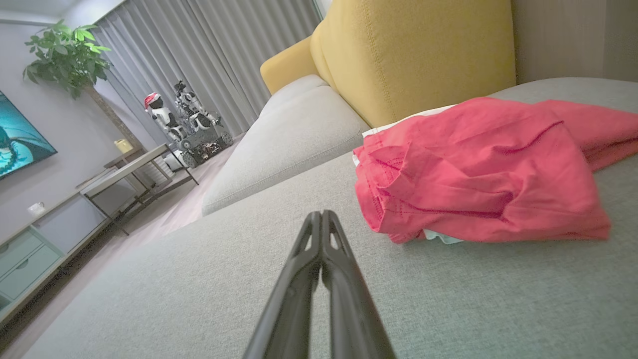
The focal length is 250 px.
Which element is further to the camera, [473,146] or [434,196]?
[473,146]

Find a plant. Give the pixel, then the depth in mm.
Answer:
(70,55), 2465 mm

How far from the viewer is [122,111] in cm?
325.8

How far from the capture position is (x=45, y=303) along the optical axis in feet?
5.447

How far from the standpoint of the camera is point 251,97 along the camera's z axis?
3588mm

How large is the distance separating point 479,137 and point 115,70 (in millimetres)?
4515

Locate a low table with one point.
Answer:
(130, 175)

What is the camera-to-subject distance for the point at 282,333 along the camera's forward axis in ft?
0.187

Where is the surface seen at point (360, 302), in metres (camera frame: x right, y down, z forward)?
(0.011, 0.027, 0.063)

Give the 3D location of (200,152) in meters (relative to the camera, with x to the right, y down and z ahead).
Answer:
(-1.570, -0.612, 3.223)

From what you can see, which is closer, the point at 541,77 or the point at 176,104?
the point at 541,77

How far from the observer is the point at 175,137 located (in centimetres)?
337.7

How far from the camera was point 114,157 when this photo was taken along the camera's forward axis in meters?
2.858

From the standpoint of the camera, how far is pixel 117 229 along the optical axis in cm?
237.1

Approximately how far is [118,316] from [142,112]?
4.164 metres

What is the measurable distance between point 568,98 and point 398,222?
321 millimetres

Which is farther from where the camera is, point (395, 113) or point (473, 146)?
point (395, 113)

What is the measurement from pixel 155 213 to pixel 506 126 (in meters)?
2.606

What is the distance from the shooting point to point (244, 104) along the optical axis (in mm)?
3628
